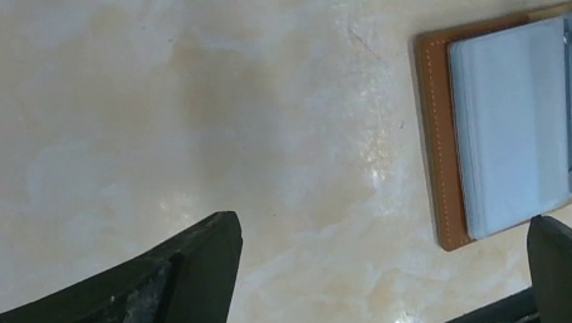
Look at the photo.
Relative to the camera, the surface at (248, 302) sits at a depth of 237 millimetres.
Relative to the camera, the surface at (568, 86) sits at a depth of 244 millimetres.
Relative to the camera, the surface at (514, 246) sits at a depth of 270 millimetres.
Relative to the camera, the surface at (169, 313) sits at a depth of 106 millimetres.
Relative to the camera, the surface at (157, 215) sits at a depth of 217 millimetres.
